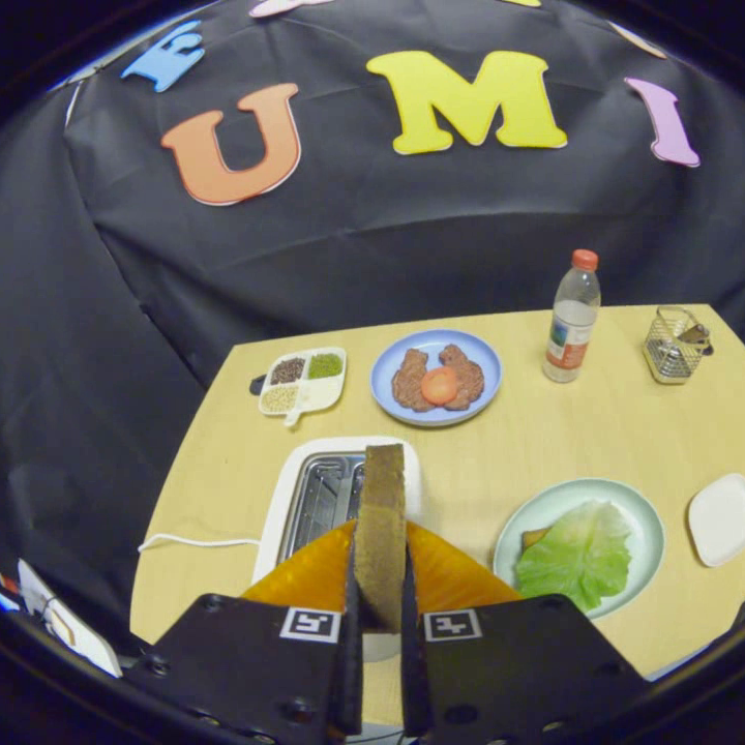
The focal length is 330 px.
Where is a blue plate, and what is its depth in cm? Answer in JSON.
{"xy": [430, 339], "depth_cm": 59.9}
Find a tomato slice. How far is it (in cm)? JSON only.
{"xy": [440, 379], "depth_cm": 51.0}
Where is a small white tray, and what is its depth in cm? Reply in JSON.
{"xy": [316, 391], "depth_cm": 55.6}
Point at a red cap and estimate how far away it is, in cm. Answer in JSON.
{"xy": [582, 260], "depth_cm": 33.4}
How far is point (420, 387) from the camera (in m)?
0.513
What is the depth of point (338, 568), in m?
0.095
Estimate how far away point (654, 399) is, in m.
0.412
